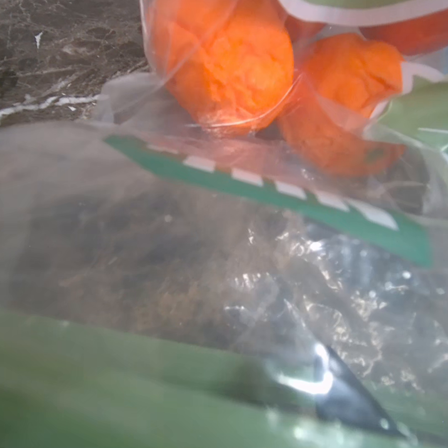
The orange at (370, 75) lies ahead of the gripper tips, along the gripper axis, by 7 centimetres.
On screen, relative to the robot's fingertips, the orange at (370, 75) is higher.
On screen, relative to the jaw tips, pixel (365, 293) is higher.
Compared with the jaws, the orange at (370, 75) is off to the right.
